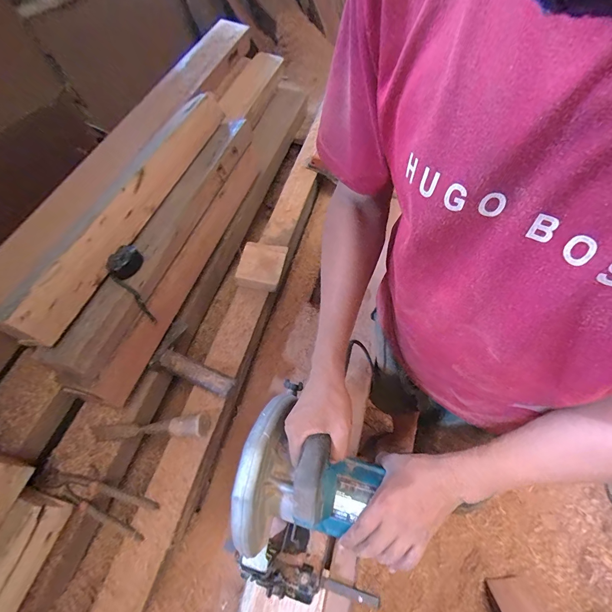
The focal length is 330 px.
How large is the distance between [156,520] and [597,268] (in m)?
0.662

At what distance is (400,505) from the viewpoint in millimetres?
377

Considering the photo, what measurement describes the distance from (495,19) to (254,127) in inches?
45.91

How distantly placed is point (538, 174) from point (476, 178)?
3.2 centimetres

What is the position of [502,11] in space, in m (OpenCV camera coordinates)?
(0.092, -0.138, 0.155)

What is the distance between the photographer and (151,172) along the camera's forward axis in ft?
2.477

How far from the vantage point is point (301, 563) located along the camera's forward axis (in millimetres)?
470

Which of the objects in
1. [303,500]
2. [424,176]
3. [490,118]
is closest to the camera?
[490,118]

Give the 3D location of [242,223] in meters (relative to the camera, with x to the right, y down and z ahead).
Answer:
(-0.188, -0.245, 0.976)

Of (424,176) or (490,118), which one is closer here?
(490,118)

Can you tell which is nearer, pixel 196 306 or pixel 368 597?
pixel 368 597

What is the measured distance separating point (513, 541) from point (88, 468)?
1286 millimetres

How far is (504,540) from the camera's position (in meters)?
1.093

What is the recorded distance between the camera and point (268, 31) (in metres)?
1.820

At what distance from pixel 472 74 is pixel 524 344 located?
191 millimetres

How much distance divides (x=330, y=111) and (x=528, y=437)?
40.0 cm

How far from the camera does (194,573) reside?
573 millimetres

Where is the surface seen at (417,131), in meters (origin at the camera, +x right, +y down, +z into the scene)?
(0.075, -0.119, 0.224)

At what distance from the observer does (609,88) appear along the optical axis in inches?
5.31

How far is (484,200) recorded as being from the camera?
204 mm

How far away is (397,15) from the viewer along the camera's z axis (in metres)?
0.215

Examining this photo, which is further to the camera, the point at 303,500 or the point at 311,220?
the point at 311,220

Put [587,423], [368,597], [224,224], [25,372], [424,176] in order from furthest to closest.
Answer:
[224,224] → [25,372] → [368,597] → [587,423] → [424,176]
